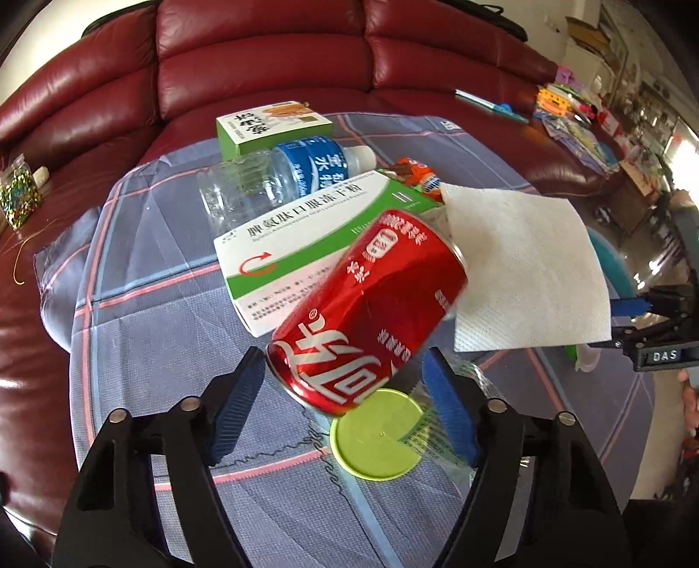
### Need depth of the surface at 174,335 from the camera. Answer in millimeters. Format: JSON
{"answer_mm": 159}

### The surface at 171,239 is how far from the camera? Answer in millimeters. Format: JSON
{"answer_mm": 207}

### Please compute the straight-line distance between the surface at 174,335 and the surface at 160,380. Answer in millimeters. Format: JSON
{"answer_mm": 33}

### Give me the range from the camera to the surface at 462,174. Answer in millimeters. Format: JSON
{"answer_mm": 303}

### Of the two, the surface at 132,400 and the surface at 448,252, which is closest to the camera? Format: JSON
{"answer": "surface at 448,252"}

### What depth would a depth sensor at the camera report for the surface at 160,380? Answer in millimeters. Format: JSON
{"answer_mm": 140}

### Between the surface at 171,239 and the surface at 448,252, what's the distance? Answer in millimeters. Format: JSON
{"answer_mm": 225}

